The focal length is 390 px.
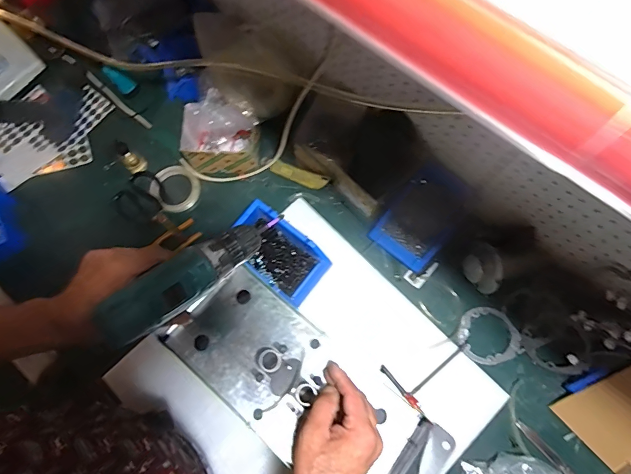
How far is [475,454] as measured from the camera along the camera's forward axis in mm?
682

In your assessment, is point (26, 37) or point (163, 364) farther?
point (26, 37)

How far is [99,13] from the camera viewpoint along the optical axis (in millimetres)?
832

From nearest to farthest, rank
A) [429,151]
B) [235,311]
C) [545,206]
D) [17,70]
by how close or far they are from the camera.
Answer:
1. [235,311]
2. [545,206]
3. [429,151]
4. [17,70]

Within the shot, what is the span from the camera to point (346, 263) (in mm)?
767

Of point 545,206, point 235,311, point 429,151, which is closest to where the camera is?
point 235,311

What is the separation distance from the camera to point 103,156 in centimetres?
81.3

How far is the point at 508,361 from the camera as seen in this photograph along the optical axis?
72.7 centimetres

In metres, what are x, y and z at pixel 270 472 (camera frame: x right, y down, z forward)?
(-0.077, 0.392, 0.648)

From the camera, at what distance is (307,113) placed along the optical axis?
2.489 ft

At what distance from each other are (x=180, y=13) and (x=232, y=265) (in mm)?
705

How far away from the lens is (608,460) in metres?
0.668

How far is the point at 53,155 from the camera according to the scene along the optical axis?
80.6 cm

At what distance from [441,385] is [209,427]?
0.415 meters

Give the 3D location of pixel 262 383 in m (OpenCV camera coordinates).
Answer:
(-0.065, 0.177, 0.471)

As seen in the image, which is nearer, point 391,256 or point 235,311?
point 235,311

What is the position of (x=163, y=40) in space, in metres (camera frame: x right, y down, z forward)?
(-0.343, -0.441, 0.861)

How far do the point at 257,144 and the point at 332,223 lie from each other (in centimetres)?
22.2

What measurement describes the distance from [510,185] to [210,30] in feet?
2.053

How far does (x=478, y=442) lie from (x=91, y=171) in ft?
2.986

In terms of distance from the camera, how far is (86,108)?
836 millimetres

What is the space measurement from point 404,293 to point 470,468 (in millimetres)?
308

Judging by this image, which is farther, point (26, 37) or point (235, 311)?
point (26, 37)
